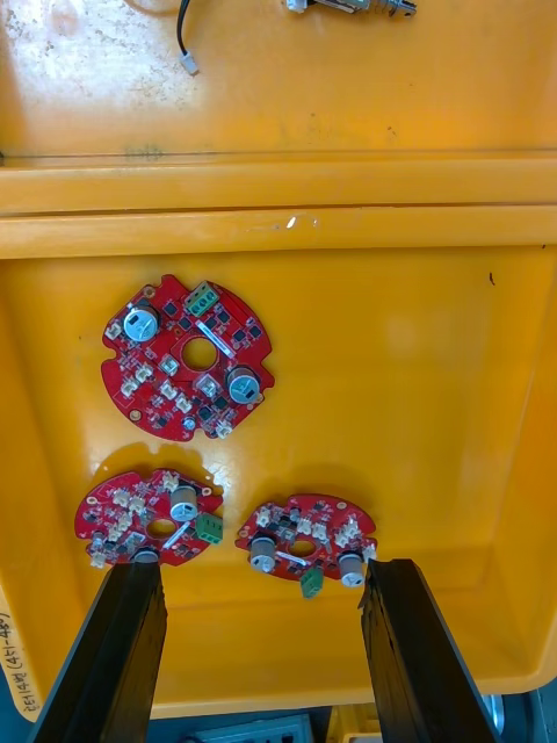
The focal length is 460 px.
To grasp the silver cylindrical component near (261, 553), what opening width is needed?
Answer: roughly 15 mm
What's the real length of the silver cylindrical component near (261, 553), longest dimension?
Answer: Probably 22 mm.
